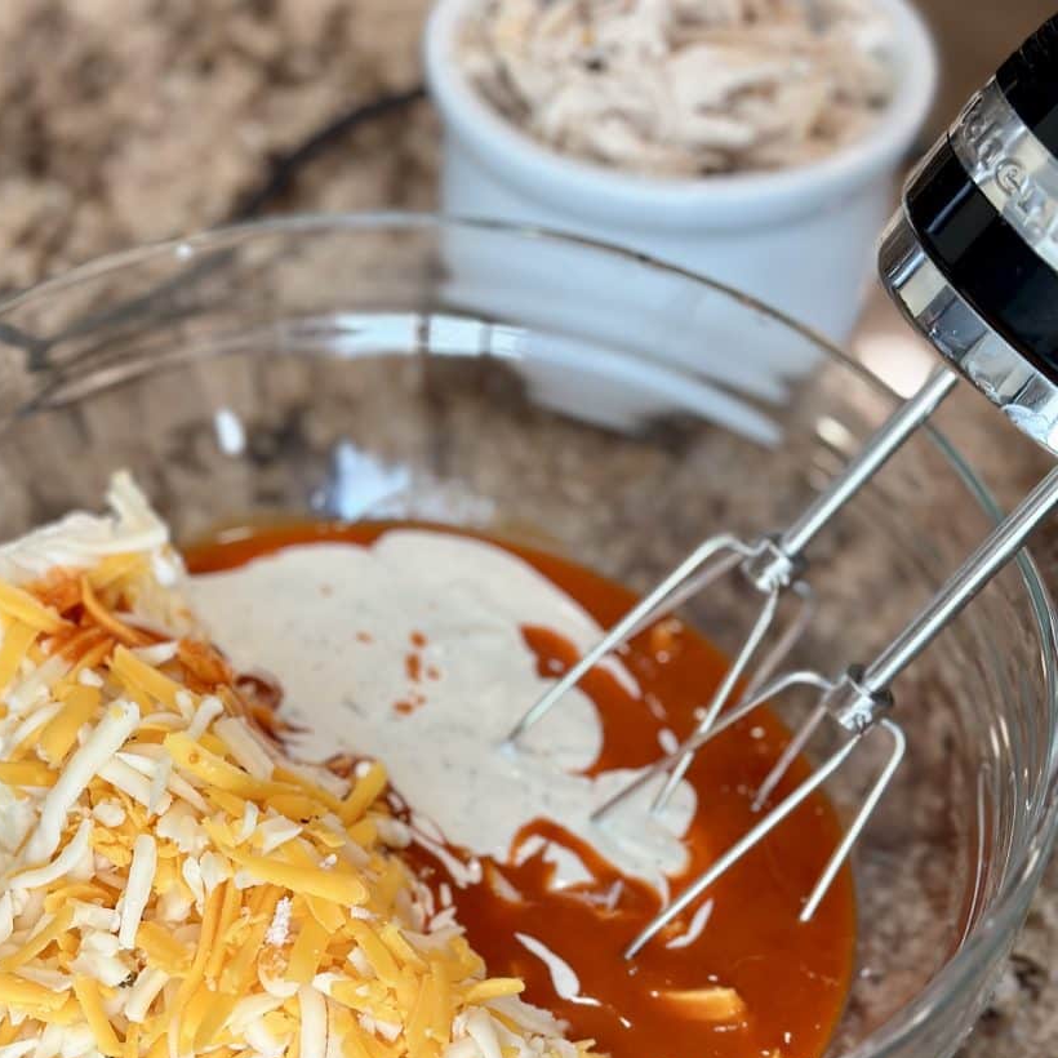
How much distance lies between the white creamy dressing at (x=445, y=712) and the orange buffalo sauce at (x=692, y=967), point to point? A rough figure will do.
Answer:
approx. 8 centimeters
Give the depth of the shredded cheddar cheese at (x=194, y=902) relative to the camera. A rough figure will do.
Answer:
approx. 45 centimeters
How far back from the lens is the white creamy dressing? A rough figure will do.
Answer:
approx. 54 centimeters
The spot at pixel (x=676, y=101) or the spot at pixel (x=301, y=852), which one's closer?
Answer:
the spot at pixel (x=301, y=852)
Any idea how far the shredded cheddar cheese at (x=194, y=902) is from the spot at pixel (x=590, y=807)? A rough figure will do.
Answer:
approx. 11 centimeters
